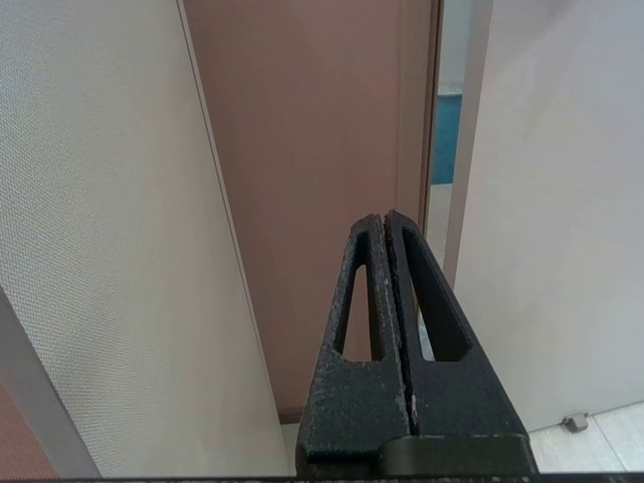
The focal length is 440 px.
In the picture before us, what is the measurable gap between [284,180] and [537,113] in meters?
0.374

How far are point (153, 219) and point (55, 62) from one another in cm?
13.1

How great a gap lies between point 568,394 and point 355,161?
2.131 feet

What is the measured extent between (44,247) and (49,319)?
3.2 centimetres

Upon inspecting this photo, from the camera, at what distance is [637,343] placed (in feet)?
2.607

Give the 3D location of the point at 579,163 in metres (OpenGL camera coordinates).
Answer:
(0.351, 0.107, -0.577)

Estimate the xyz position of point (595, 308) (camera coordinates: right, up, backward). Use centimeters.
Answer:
(47.7, -11.6, -73.3)

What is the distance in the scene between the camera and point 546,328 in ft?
2.454

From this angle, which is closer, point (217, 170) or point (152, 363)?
point (152, 363)

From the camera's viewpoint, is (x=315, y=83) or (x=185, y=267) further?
(x=315, y=83)

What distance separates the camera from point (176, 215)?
386mm

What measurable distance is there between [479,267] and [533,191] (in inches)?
5.47

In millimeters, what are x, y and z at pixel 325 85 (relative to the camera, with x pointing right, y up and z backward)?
(5, 222, -625)

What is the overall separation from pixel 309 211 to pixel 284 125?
15.1 centimetres

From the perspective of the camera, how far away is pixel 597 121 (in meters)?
0.546

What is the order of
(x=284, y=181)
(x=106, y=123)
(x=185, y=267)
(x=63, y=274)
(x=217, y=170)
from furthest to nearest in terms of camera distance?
(x=284, y=181) > (x=217, y=170) > (x=185, y=267) > (x=106, y=123) > (x=63, y=274)

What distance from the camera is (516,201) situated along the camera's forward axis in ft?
1.974

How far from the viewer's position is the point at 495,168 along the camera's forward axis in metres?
0.573

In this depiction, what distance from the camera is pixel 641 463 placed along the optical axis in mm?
841

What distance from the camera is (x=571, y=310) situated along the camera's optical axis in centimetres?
73.2

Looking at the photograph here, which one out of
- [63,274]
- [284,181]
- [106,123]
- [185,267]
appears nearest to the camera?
[63,274]

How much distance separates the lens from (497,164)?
57.0cm

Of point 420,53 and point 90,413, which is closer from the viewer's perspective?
point 90,413
